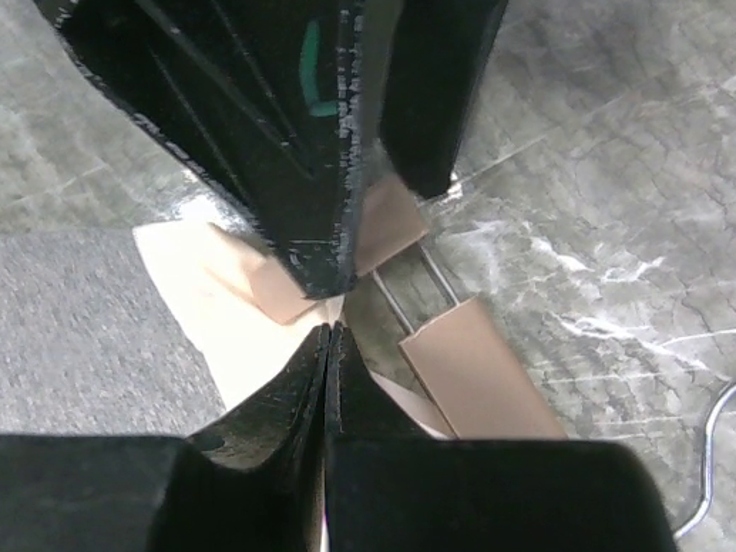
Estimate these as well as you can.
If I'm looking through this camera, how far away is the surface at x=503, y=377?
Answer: 6.6 in
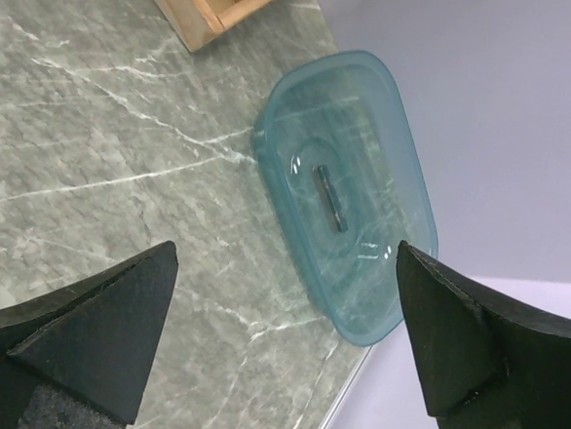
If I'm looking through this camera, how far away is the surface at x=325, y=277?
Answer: 21.9 in
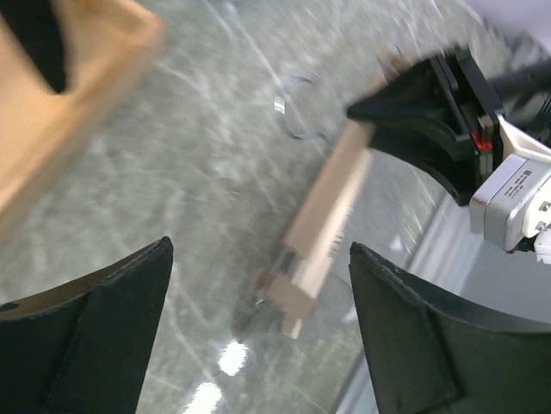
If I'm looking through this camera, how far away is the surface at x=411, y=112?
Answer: 10.1 in
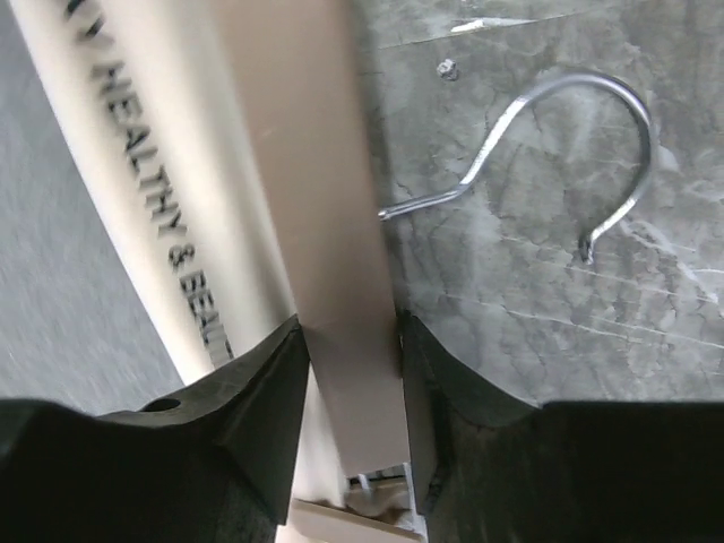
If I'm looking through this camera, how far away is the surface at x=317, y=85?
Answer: 4.3 in
